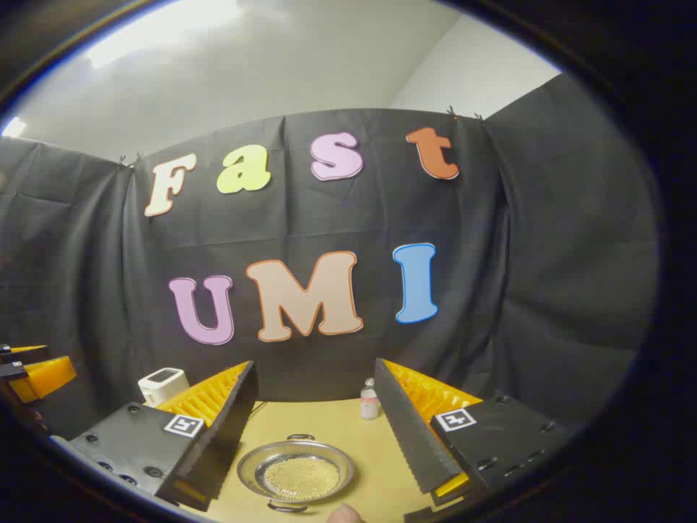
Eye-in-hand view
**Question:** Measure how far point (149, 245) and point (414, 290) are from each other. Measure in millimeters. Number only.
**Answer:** 1042

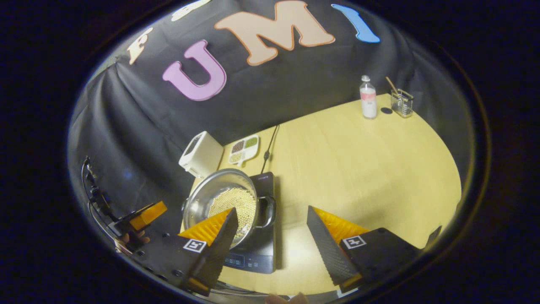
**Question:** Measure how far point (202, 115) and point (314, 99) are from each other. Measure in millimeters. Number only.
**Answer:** 546

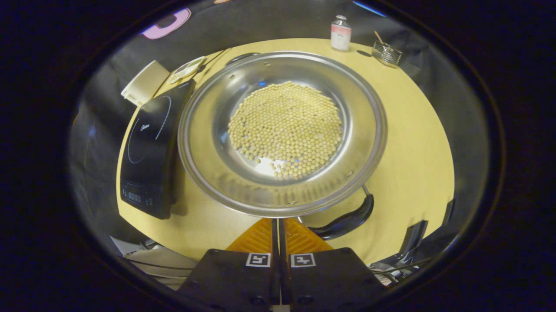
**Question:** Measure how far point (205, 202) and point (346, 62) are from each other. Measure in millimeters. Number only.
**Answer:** 521

